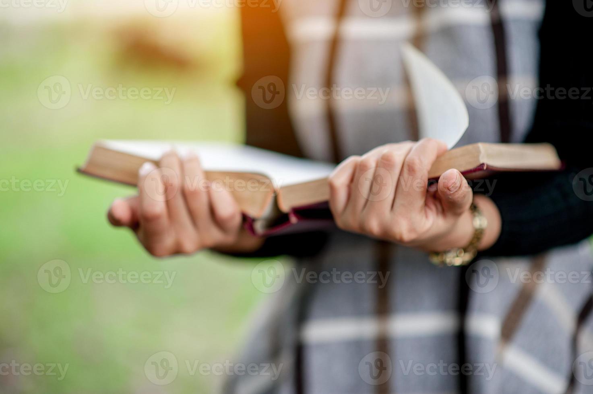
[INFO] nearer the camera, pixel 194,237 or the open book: The open book
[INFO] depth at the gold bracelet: 46.4 cm
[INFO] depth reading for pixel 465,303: 51.4 cm
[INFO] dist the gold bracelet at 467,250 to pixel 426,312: 8.3 cm
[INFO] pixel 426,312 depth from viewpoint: 52.7 cm
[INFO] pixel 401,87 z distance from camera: 54.0 cm
